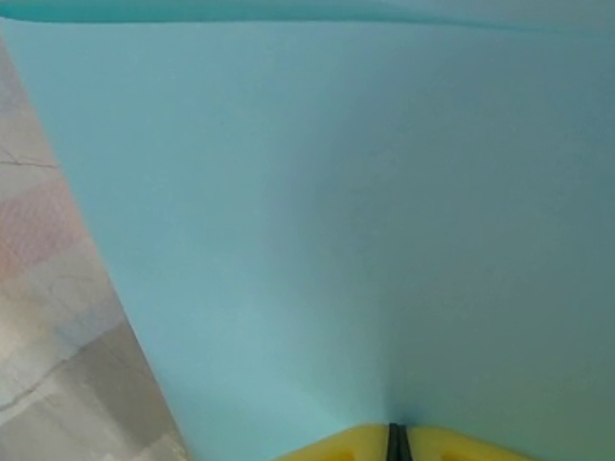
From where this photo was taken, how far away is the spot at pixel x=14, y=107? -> 136 millimeters
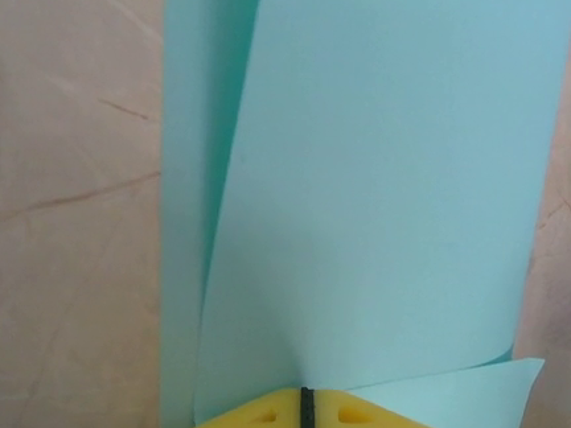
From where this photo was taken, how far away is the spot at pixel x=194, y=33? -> 73 millimeters
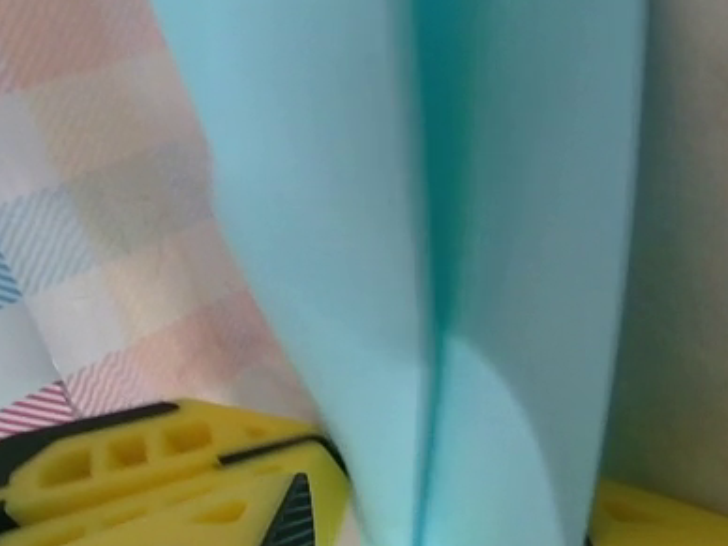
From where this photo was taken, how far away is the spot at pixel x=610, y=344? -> 78 millimeters
